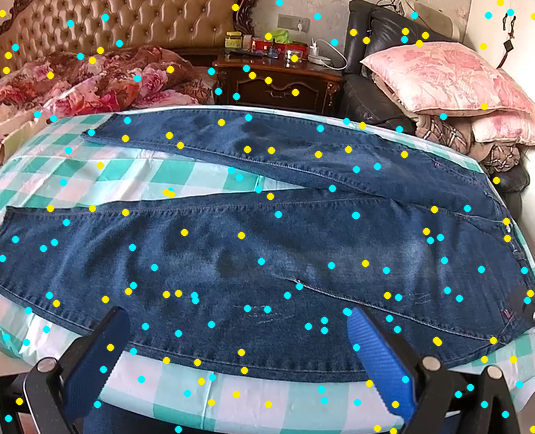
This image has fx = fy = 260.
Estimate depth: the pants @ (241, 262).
270 mm
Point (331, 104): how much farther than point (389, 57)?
293 mm
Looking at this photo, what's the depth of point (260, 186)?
374 mm
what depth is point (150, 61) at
994 mm
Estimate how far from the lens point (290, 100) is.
1114 mm
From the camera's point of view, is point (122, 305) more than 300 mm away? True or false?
false
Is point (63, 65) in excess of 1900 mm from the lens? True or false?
false
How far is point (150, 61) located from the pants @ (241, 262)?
1177 mm
